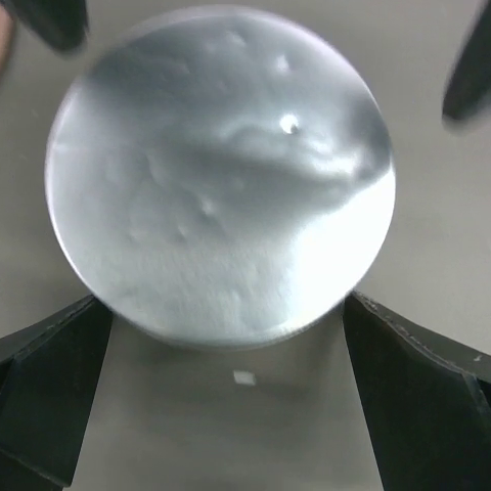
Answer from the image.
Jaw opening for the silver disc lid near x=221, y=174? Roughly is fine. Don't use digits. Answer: eight centimetres
